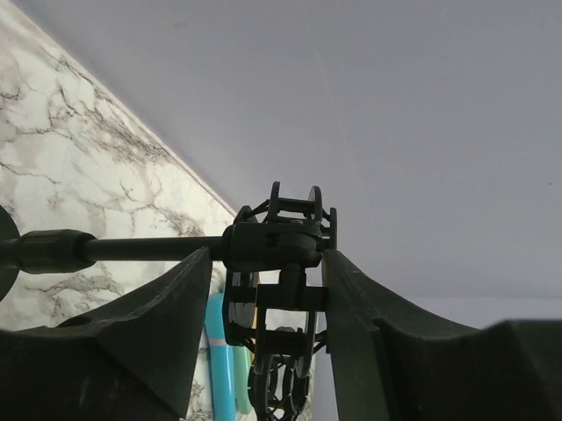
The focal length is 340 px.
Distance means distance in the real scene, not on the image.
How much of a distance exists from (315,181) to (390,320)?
464mm

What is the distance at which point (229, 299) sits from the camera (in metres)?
0.167

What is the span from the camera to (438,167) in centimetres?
46.1

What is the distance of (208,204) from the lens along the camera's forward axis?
1.840 ft

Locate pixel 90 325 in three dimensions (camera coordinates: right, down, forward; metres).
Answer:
(-0.040, 0.023, 0.070)

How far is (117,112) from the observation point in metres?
0.398

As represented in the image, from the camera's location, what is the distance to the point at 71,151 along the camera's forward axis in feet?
1.115

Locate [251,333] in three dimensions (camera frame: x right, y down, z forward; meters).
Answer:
(-0.016, 0.058, 0.168)

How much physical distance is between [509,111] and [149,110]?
40.9cm

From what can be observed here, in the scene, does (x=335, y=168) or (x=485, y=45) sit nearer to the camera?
(x=485, y=45)

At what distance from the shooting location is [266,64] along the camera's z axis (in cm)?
34.4

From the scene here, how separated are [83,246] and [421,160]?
1.336 feet

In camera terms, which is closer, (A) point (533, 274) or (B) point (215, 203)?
(B) point (215, 203)

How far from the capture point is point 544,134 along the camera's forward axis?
0.381 meters

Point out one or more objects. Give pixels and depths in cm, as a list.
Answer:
- caged shock mount (274, 245): 14.1 cm

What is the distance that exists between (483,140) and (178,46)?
0.355 metres

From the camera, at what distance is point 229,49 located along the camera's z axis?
1.092ft

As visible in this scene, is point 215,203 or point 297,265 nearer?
point 297,265
